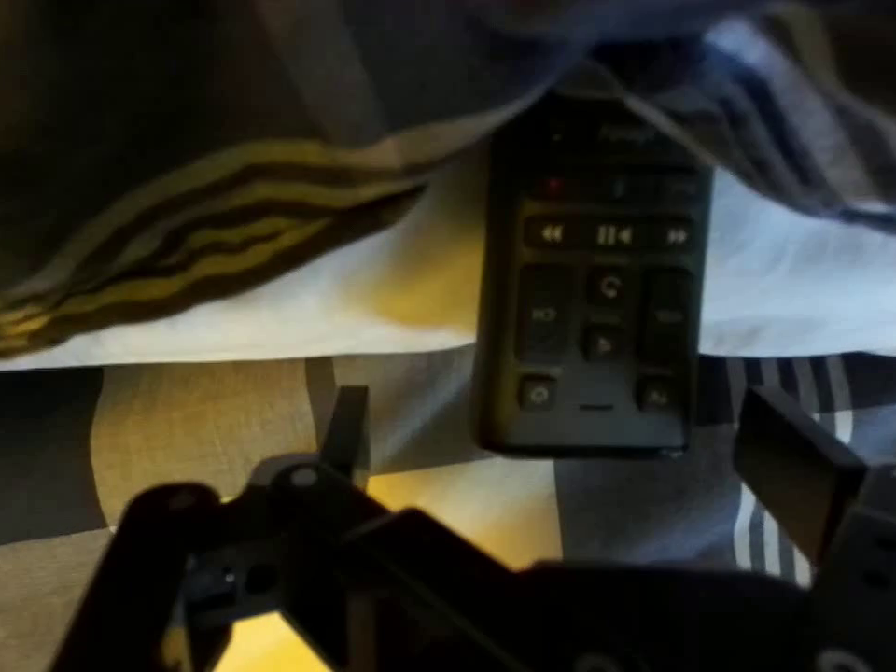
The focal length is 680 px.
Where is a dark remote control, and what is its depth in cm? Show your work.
Pixel: (599, 188)
Opposite edges: (483, 271), (700, 287)
Apparent span = √((700 − 483)² + (287 − 271)²) = 218 px
Physical span ≈ 4.5 cm
Distance from the camera = focal length × physical span / apparent span = 680 × 4.5 / 218 = 14.0 cm
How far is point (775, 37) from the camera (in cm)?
9.4
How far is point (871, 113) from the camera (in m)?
0.095
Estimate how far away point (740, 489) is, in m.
0.231
